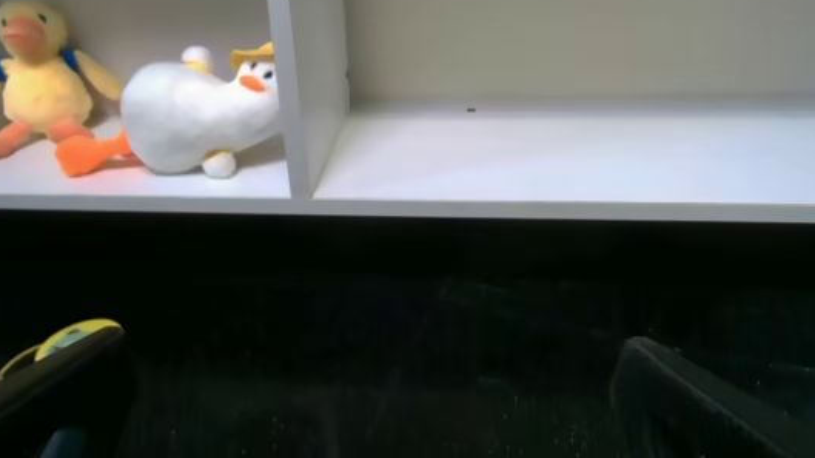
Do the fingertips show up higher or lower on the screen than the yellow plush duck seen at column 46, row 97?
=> lower
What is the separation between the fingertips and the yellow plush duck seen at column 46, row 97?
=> ~407 mm
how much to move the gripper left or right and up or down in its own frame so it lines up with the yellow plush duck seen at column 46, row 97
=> left by 265 mm / down by 53 mm
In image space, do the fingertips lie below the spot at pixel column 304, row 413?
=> no
